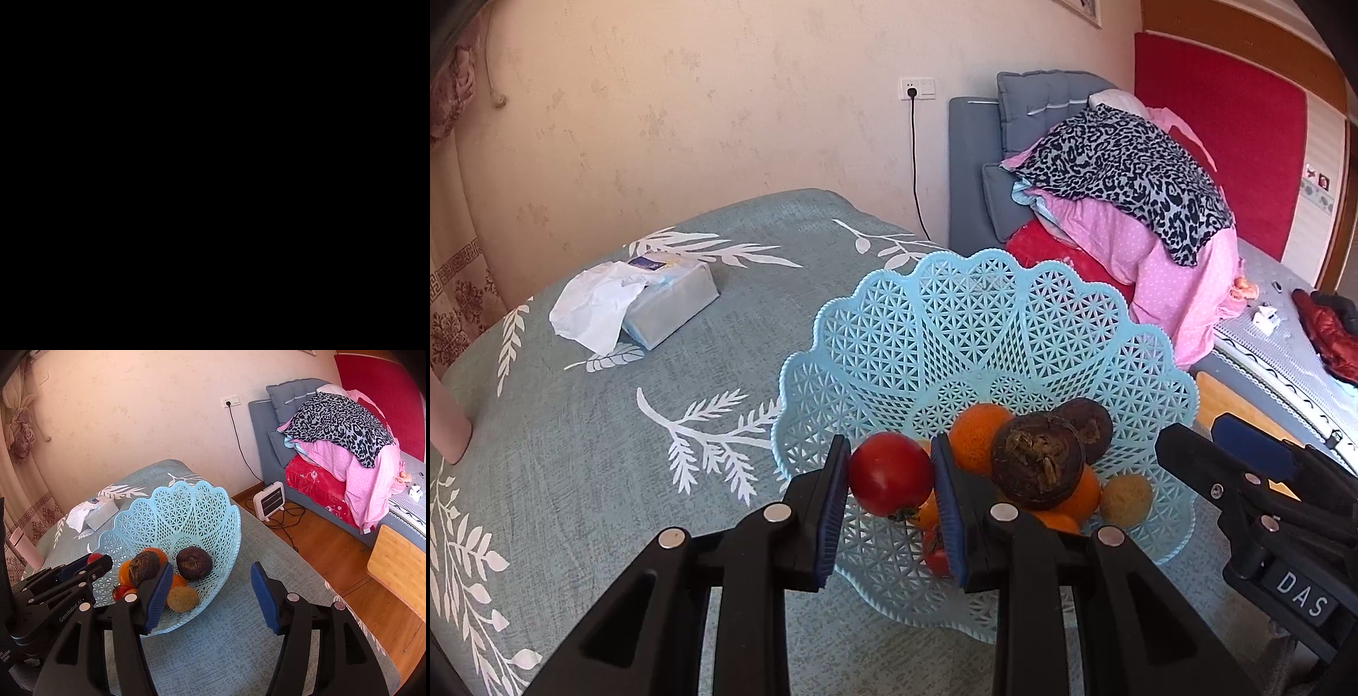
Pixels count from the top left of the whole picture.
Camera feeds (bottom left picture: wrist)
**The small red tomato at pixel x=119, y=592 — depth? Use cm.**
15.4 cm

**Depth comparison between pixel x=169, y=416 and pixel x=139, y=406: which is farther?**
Pixel x=169, y=416

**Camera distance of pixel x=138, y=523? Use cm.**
25.5 cm

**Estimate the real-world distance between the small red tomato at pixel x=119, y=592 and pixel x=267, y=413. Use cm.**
152.4 cm

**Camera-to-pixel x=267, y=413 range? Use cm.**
113.7 cm

